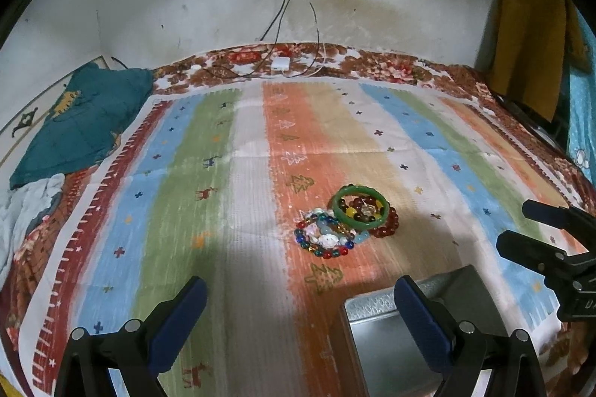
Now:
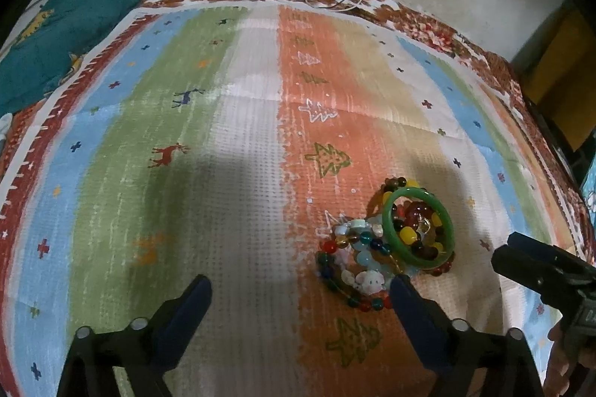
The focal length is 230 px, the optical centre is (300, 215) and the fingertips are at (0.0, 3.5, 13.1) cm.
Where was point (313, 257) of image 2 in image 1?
[292, 232]
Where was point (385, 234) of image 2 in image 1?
[335, 213]
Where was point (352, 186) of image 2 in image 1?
[316, 195]
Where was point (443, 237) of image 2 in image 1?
[383, 211]
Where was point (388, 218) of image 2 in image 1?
[336, 205]
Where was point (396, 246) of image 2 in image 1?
[341, 217]
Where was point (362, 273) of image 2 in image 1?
[322, 235]
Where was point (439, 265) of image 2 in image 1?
[378, 227]
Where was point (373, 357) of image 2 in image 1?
[339, 288]
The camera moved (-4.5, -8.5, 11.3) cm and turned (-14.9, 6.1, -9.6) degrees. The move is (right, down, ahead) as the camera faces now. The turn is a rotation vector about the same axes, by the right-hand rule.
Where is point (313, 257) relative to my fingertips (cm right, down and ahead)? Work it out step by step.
In image 1: (292, 232)
Lens distortion: small
Corrected for the turn = (292, 232) rotated by (14.9, -6.1, 9.6) degrees = (269, 168)
Parallax in y = 168 − 257 = -89 px
Pixels from centre = 168 − 215 = -47 px
Depth = (focal length × move down − pixels from centre × move ahead) / parallax = (230 × (-8.5) − (-47) × 11.3) / (-89) = (-1955 − (-531.1)) / (-89) = -1423.9 / (-89) = 16.0 cm
Right of the camera = (x − centre x) × depth / focal length = (313 − 300) × 16.0 / 230 = 0.9 cm
Down from the camera = (y − centre y) × depth / focal length = (257 − 215) × 16.0 / 230 = 2.9 cm
From the fingertips = (right, down, depth) − fingertips = (0.9, 2.9, 16.0) − (0.0, 3.5, 13.1) = (0.9, -0.6, 2.9) cm
Between the fingers? no
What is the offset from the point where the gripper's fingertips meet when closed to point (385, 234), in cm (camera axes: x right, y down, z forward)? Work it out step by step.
In image 1: (335, 213)
Lens distortion: small
Corrected for the turn = (335, 213) rotated by (14.9, -6.1, 9.6) degrees = (316, 156)
Parallax in y = 156 − 234 = -78 px
Pixels from centre = 156 − 215 = -59 px
Depth = (focal length × move down − pixels from centre × move ahead) / parallax = (230 × (-8.5) − (-59) × 11.3) / (-78) = (-1955 − (-666.7)) / (-78) = -1288.3 / (-78) = 16.5 cm
Right of the camera ≈ 6.4 cm
Down from the camera ≈ 1.5 cm
From the fingertips = (right, down, depth) − fingertips = (6.4, 1.5, 16.5) − (0.0, 3.5, 13.1) = (6.4, -2.0, 3.4) cm
Between the fingers? no
